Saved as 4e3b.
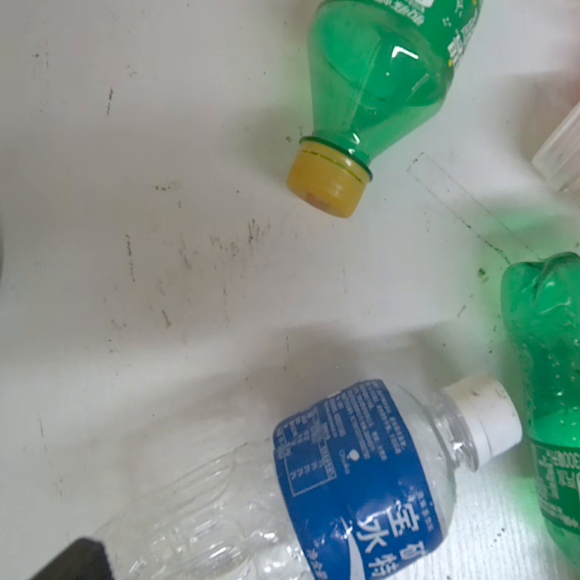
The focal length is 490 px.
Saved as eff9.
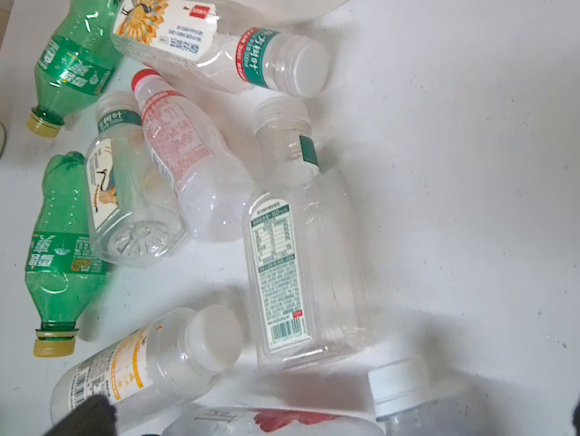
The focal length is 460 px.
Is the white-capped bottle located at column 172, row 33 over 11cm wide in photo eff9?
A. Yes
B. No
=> B
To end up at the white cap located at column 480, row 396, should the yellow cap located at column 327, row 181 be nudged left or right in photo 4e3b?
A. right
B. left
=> A
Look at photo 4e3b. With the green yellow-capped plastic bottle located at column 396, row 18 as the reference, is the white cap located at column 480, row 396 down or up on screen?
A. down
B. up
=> A
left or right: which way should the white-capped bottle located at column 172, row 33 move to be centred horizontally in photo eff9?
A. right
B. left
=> A
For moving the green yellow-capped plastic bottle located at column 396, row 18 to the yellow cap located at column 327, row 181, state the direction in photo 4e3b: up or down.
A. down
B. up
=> A
